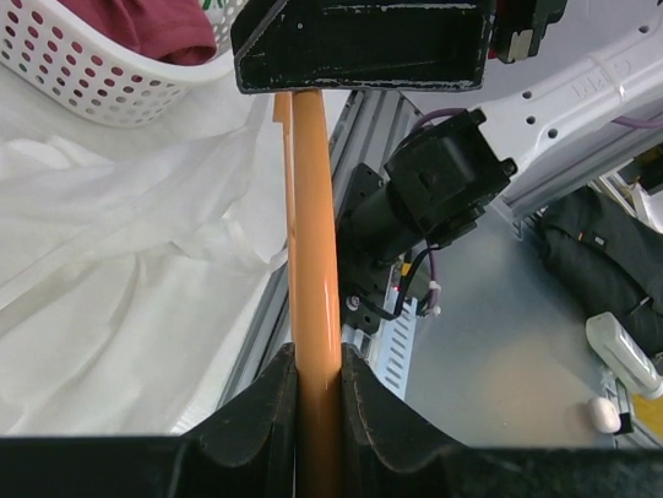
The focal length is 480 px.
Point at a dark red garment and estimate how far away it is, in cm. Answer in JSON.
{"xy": [169, 31], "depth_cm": 34.0}
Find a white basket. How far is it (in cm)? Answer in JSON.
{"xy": [112, 86], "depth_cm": 29.7}
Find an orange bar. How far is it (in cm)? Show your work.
Position in the image: (314, 256)
Opposite edges: (294, 340), (339, 339)
Size in pixels = √((339 − 294)² + (340 − 339)²) = 45 px
Real size ≈ 1.1 cm
Depth = focal length × real size ÷ size in pixels = 480 × 1.1 ÷ 45 = 11.7 cm
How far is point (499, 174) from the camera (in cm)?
35.6
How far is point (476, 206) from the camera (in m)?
0.374
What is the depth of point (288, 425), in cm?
9.1
